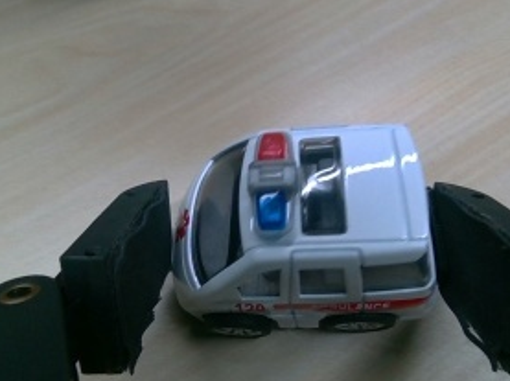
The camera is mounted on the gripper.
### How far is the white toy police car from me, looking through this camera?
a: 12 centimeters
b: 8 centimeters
b: 8 centimeters

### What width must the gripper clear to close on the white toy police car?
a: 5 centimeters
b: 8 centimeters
a: 5 centimeters

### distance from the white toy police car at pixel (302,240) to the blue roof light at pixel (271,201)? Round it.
1 centimeter

